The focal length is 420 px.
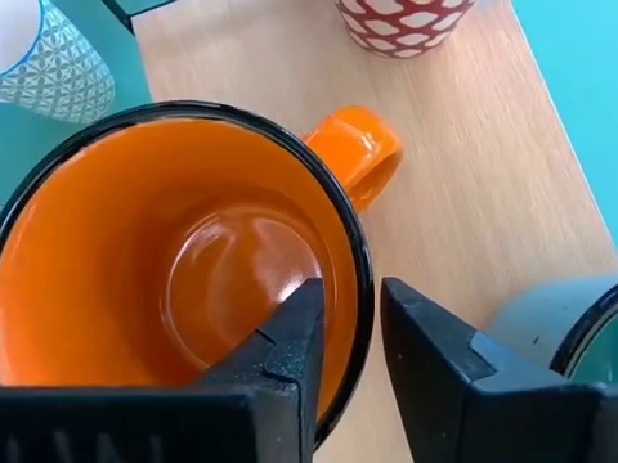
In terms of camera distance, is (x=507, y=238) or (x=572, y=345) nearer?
(x=572, y=345)

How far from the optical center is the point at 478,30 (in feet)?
0.691

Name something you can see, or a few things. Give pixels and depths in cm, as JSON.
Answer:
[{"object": "glossy orange mug", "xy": [169, 257], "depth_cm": 16.9}]

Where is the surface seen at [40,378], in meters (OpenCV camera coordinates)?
(-0.078, 0.043, 0.123)

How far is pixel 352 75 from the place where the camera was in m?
0.215

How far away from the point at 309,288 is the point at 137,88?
0.366 metres

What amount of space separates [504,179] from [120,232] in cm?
17.1

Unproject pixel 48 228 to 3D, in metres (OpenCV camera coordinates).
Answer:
(-0.079, -0.001, 0.129)

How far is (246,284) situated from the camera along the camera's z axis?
0.553 ft

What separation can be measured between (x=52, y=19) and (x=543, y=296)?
1.169 ft

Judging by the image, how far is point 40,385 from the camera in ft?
0.399

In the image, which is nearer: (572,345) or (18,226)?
(572,345)

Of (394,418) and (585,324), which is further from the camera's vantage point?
(394,418)

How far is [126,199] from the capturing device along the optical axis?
0.473ft

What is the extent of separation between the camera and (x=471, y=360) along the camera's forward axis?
0.212 feet

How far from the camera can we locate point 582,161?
331 mm

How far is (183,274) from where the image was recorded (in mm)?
170

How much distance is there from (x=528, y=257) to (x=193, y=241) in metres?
0.152
